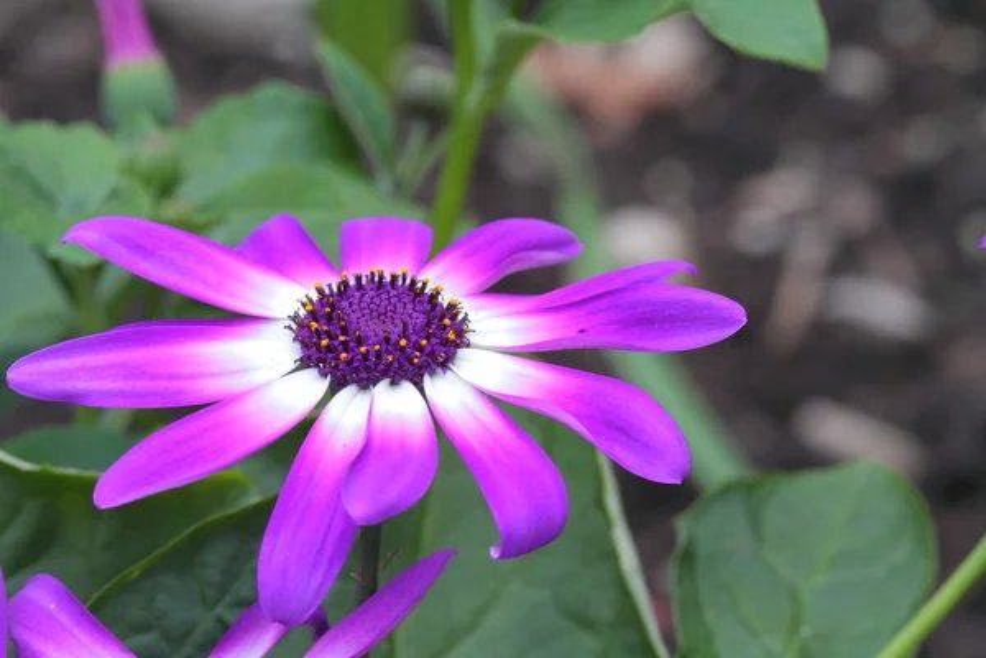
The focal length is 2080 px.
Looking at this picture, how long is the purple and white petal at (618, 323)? 2.1 cm
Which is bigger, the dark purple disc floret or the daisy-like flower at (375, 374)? the daisy-like flower
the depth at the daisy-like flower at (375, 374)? 16.4 cm
